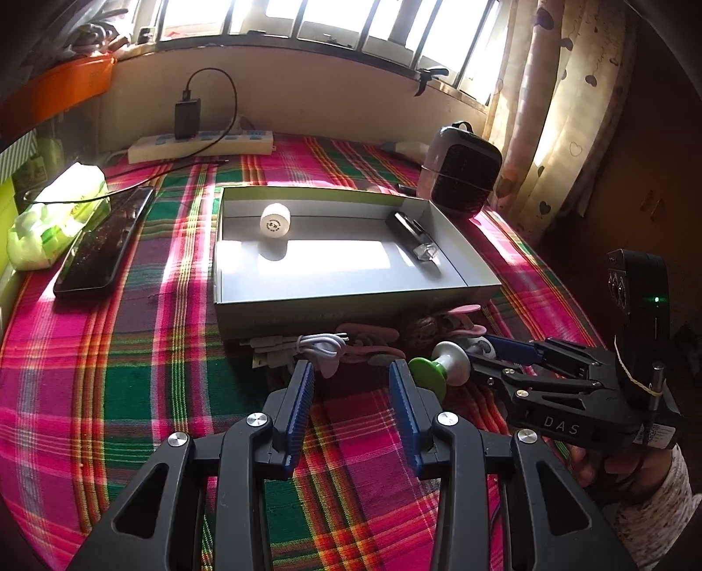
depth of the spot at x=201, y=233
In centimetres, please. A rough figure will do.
22 centimetres or so.
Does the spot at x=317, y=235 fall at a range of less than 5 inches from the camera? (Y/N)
N.
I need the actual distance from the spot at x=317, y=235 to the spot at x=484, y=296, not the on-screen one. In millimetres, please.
Close to 172 millimetres.
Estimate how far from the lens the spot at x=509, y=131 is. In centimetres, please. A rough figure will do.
I'd say 46 centimetres.
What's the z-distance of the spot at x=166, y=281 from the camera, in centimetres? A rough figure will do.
That's 18 centimetres.
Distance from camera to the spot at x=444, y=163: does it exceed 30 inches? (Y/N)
N.
